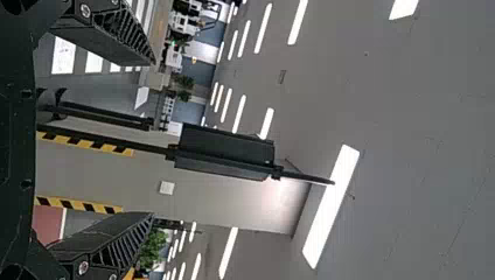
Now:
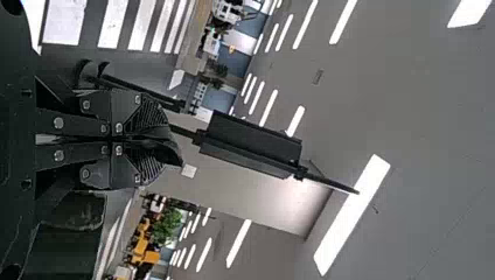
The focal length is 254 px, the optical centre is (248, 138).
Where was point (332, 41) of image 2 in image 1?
[290, 42]
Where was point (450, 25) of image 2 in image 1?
[390, 17]
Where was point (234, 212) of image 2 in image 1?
[220, 222]
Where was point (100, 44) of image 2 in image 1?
[55, 71]
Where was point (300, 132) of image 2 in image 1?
[272, 133]
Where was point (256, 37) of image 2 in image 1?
[217, 46]
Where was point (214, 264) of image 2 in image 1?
[207, 278]
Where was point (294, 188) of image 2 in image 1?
[274, 188]
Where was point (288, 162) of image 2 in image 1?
[264, 164]
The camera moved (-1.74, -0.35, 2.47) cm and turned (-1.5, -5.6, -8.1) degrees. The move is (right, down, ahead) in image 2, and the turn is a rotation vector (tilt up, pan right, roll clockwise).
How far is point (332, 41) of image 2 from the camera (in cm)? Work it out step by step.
In image 1: (290, 42)
Lens distortion: small
With the camera's turn undone = (290, 42) rotated by (1.5, 5.6, 8.1) degrees = (331, 41)
Shift in x = 331 - 332 = -1 px, too small to triangulate
Depth by eye: about 410.6 cm
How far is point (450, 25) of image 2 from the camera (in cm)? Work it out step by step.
In image 1: (390, 17)
Lens distortion: small
With the camera's turn undone = (390, 17) rotated by (1.5, 5.6, 8.1) degrees = (445, 25)
Shift in x = 445 - 450 = -5 px, too small to triangulate
Depth by eye: about 199.8 cm
